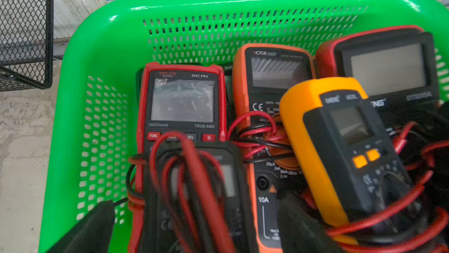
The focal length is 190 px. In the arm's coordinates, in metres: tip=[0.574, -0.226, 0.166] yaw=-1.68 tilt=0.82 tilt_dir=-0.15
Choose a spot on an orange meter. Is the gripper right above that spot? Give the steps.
Orange meter: pixel (272, 75)
Going straight down, the gripper lands at: (197, 209)
Error right in the picture ~ 0.071 m
Error up in the picture ~ 0.096 m
Picture right, in the arm's axes = (cos(yaw), sin(yaw)) = (cos(-1.68), sin(-1.68)) = (-0.109, -0.994)
Picture up, in the arm's axes = (-sin(yaw), cos(yaw)) = (0.994, -0.109)
Move = error right * picture right + error up * picture up = 0.071 * (-0.109, -0.994) + 0.096 * (0.994, -0.109) = (0.088, -0.081) m
New position = tip + move = (0.574, -0.226) + (0.088, -0.081) = (0.662, -0.307) m
Length of the move = sqrt(0.088**2 + (-0.081)**2) = 0.120 m
Lined up (within 0.02 m)? 0.120 >= 0.02, so no
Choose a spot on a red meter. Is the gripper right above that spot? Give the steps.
Red meter: pixel (182, 96)
Going straight down, the gripper lands at: (197, 209)
Error right in the picture ~ -0.011 m
Error up in the picture ~ 0.075 m
Picture right, in the arm's axes = (cos(yaw), sin(yaw)) = (cos(-1.68), sin(-1.68)) = (-0.109, -0.994)
Picture up, in the arm's axes = (-sin(yaw), cos(yaw)) = (0.994, -0.109)
Move = error right * picture right + error up * picture up = -0.011 * (-0.109, -0.994) + 0.075 * (0.994, -0.109) = (0.076, 0.003) m
New position = tip + move = (0.574, -0.226) + (0.076, 0.003) = (0.650, -0.223) m
Length of the move = sqrt(0.076**2 + 0.003**2) = 0.076 m
Lined up (within 0.02 m)? 0.076 >= 0.02, so no
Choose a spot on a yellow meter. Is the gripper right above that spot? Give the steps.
Yellow meter: pixel (340, 150)
Going straight down, the gripper lands at: (197, 209)
Error right in the picture ~ 0.078 m
Error up in the picture ~ 0.028 m
Picture right, in the arm's axes = (cos(yaw), sin(yaw)) = (cos(-1.68), sin(-1.68)) = (-0.109, -0.994)
Picture up, in the arm's axes = (-sin(yaw), cos(yaw)) = (0.994, -0.109)
Move = error right * picture right + error up * picture up = 0.078 * (-0.109, -0.994) + 0.028 * (0.994, -0.109) = (0.019, -0.081) m
New position = tip + move = (0.574, -0.226) + (0.019, -0.081) = (0.593, -0.307) m
Length of the move = sqrt(0.019**2 + (-0.081)**2) = 0.083 m
Lined up (within 0.02 m)? 0.083 >= 0.02, so no
